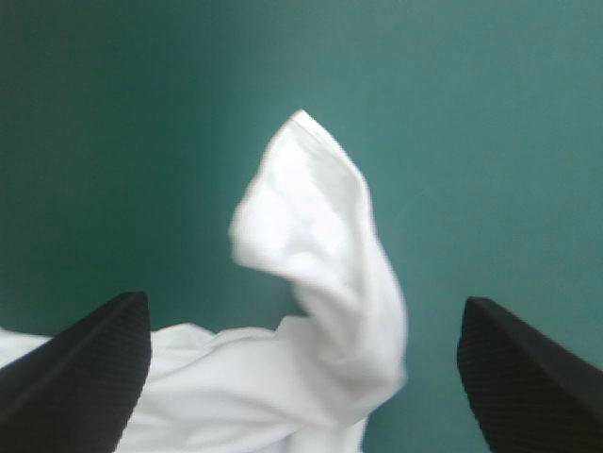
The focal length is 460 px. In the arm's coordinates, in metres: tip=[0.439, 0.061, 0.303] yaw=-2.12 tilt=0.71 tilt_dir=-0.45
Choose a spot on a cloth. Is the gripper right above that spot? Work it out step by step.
Cloth: pixel (296, 389)
Spot straight below the gripper: (326, 354)
Gap right in the picture ≈ -0.020 m
Gap up in the picture ≈ -0.021 m
Picture right, in the arm's axes = (cos(yaw), sin(yaw)) = (cos(-2.12), sin(-2.12)) = (-0.522, -0.853)
Picture up, in the arm's axes = (-sin(yaw), cos(yaw)) = (0.853, -0.522)
Move = gap right * picture right + gap up * picture up = -0.020 * (-0.522, -0.853) + (-0.021) * (0.853, -0.522) = (-0.007, 0.028) m
Target = tip + move = (0.439, 0.061) + (-0.007, 0.028) = (0.432, 0.089) m
Length of the move = sqrt((-0.007)^2 + 0.028^2) = 0.029 m
Lined up (within 0.02 m)? 0.029 >= 0.02, so no
